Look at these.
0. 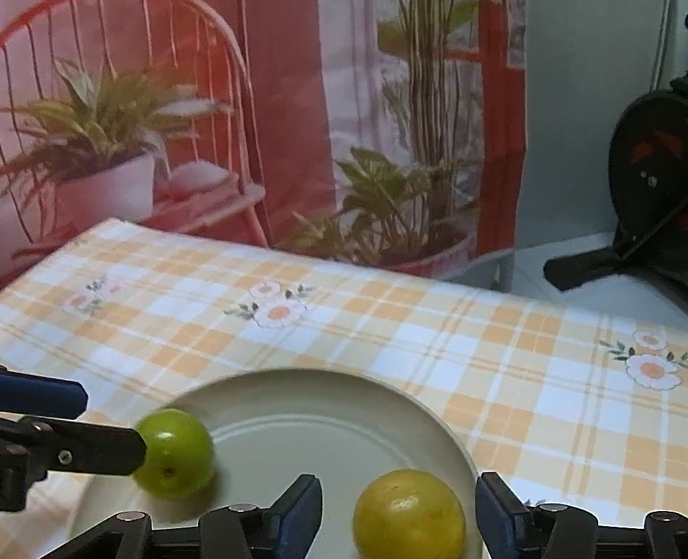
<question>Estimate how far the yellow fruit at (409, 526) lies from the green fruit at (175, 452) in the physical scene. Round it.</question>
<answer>5 inches.</answer>
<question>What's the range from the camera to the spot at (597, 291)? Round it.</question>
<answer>47 inches.</answer>
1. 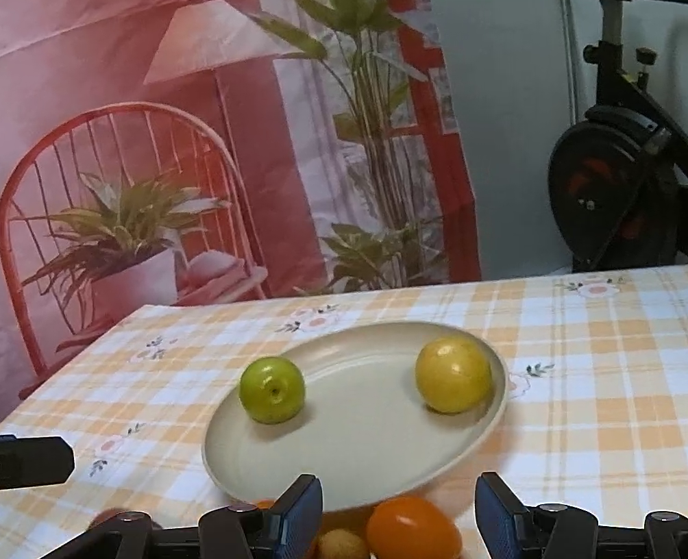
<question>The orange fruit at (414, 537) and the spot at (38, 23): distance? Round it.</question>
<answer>32 inches.</answer>
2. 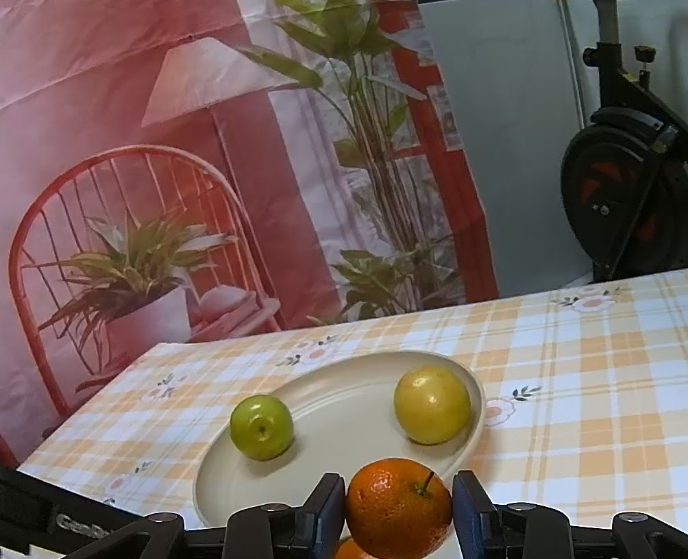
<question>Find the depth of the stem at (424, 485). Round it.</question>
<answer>5 inches.</answer>
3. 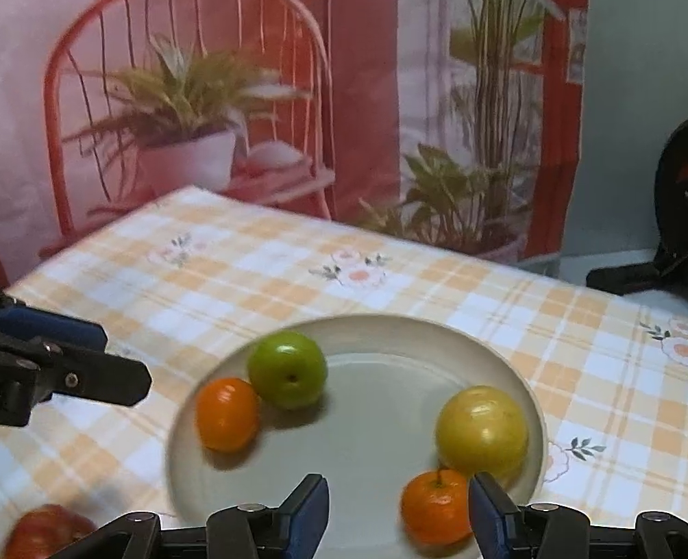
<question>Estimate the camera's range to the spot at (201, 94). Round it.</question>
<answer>26 inches.</answer>
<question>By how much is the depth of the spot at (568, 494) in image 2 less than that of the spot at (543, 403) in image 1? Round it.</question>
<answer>3 inches.</answer>
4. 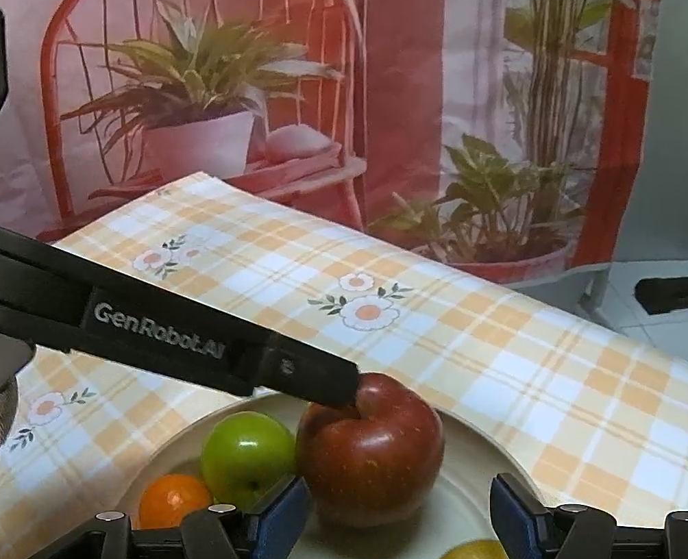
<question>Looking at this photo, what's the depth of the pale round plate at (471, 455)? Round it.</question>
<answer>9 inches.</answer>
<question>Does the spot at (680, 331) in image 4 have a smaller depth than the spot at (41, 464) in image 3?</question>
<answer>Nope.</answer>
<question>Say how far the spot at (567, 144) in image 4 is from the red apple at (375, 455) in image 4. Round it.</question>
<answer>29 inches.</answer>
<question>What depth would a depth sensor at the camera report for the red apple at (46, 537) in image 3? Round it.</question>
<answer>7 inches.</answer>
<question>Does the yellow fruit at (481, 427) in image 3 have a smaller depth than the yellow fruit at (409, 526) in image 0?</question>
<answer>Nope.</answer>
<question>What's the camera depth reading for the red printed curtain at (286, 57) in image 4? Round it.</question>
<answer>23 inches.</answer>
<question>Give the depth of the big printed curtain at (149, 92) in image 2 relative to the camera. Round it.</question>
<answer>29 inches.</answer>
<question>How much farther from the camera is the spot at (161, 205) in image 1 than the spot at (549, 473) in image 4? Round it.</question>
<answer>21 inches.</answer>
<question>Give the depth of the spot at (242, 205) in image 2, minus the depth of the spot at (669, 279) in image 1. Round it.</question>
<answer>18 inches.</answer>
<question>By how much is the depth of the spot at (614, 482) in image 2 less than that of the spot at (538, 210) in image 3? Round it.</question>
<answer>29 inches.</answer>
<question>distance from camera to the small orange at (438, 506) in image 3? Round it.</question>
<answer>8 inches.</answer>
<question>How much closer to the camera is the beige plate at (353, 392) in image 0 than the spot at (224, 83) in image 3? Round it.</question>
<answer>16 inches.</answer>
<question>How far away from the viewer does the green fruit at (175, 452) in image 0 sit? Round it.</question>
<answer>9 inches.</answer>
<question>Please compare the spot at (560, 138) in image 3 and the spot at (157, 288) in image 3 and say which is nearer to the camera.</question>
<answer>The spot at (157, 288) in image 3.</answer>
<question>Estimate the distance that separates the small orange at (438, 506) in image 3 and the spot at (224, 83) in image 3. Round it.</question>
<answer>25 inches.</answer>
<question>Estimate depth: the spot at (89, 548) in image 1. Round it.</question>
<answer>3 inches.</answer>
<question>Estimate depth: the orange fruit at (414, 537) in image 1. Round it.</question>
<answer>8 inches.</answer>
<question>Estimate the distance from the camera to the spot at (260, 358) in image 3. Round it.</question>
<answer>11 inches.</answer>
